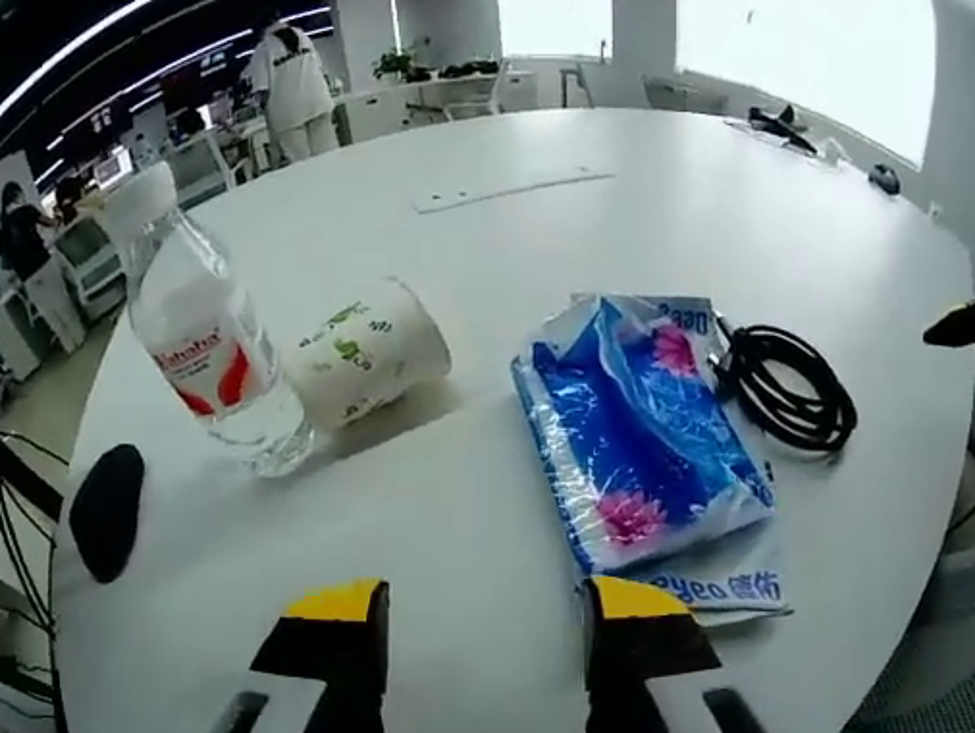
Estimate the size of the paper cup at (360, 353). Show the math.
Real span ≈ 7.8 cm
Opposite edges: (295, 386), (432, 318)
Span in the image = sqrt((432 - 295)^2 + (386 - 318)^2) = 153 px
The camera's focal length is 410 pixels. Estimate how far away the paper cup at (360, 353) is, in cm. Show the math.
Depth = focal length * real span / span in the image = 410 * 7.8 / 153 = 20.9 cm
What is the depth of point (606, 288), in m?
0.308
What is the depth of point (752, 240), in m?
0.371
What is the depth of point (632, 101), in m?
1.252
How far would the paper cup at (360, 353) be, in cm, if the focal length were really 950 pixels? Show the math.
Depth = focal length * real span / span in the image = 950 * 7.8 / 153 = 48.4 cm
